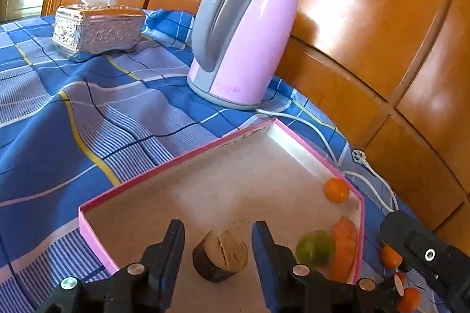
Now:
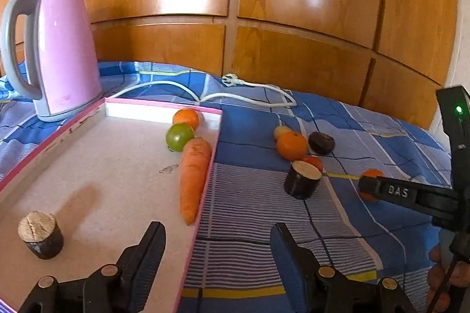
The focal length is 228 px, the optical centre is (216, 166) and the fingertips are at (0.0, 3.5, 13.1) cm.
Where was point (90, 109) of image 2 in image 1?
[262, 122]
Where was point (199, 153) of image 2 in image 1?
[355, 240]
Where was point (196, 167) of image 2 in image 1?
[352, 253]
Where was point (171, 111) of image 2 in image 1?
[325, 170]
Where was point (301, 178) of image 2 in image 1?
[395, 291]
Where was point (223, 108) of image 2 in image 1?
[361, 193]
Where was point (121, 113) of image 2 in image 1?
[282, 141]
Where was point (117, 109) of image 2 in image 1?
[280, 136]
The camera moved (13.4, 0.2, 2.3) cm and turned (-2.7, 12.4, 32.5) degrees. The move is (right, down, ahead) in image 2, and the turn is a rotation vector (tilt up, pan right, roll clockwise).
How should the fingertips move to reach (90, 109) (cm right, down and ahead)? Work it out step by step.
In image 1: (262, 122)
Lens distortion: too large to triangulate
Estimated depth ~ 28.0 cm
Right of the camera ~ -18.0 cm
Down from the camera ~ -8.1 cm
From the fingertips = (right, down, depth) - fingertips = (-18.0, -8.1, 28.0) - (0.0, 3.5, 13.1) = (-18.0, -11.6, 14.9) cm
Would the fingertips close on that exact spot? no
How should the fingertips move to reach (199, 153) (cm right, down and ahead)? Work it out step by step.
In image 1: (355, 240)
Lens distortion: too large to triangulate
Estimated depth ~ 21.1 cm
Right of the camera = (x - centre x) * depth / focal length = (199 - 216) * 21.1 / 228 = -1.6 cm
Down from the camera = (y - centre y) * depth / focal length = (153 - 166) * 21.1 / 228 = -1.2 cm
From the fingertips = (right, down, depth) - fingertips = (-1.6, -1.2, 21.1) - (0.0, 3.5, 13.1) = (-1.6, -4.7, 8.0) cm
Would the fingertips close on that exact spot? no
